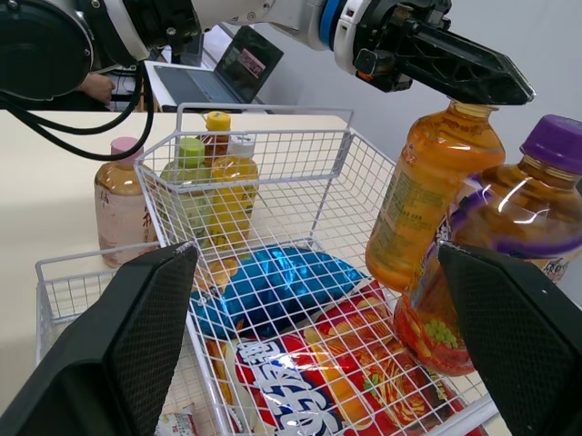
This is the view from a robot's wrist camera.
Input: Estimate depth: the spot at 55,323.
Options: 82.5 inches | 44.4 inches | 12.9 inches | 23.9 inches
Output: 12.9 inches
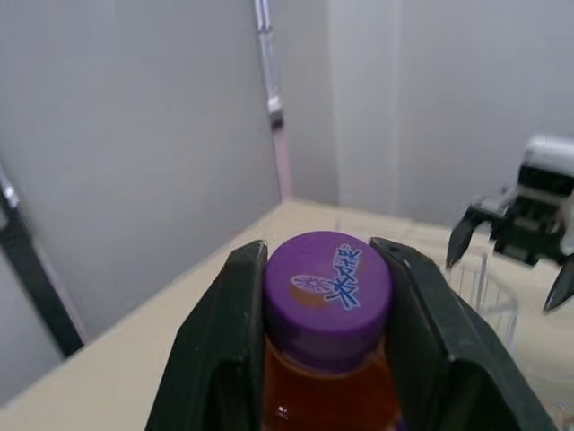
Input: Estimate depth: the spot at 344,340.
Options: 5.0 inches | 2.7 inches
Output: 2.7 inches
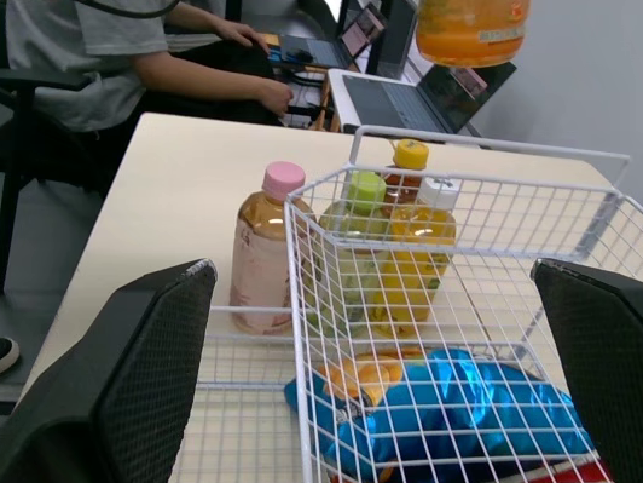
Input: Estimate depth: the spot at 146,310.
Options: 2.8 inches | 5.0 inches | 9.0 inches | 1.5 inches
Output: 2.8 inches
